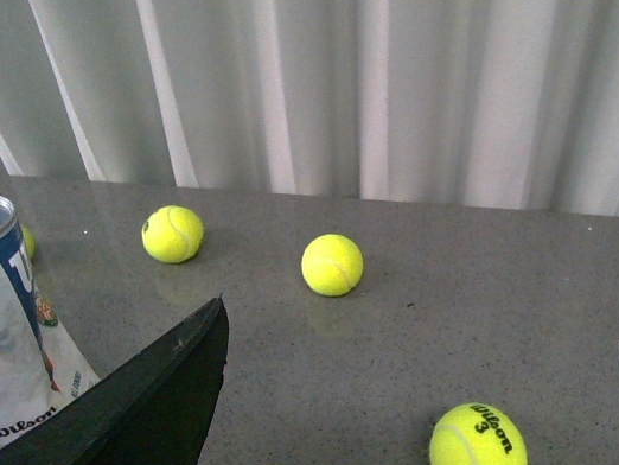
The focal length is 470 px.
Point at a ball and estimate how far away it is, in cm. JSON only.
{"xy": [478, 451], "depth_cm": 30.9}
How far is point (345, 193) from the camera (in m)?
0.752
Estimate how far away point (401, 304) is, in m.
0.521
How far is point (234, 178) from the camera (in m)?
0.761
